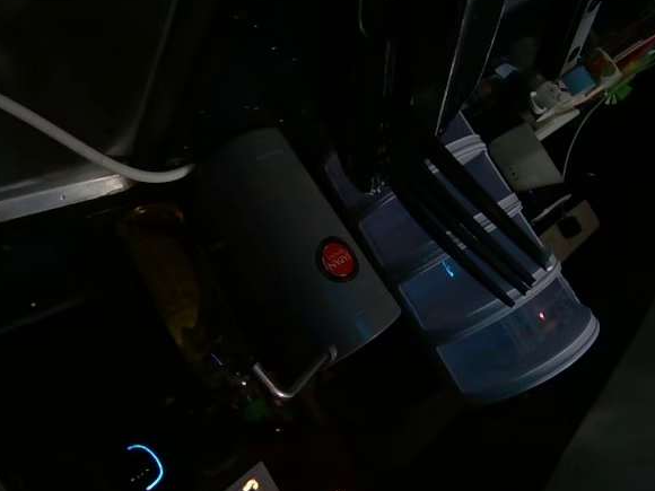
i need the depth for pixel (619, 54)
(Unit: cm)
I'd say 104.9 centimeters.
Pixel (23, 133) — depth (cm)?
Roughly 37.9 centimeters from the viewpoint.
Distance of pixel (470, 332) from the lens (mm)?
It's roughly 539 millimeters from the lens.
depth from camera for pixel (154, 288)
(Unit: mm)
Depth: 456 millimeters.
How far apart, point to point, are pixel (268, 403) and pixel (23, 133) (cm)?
It's about 33.5 centimeters.
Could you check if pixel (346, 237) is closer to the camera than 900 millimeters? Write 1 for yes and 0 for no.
1
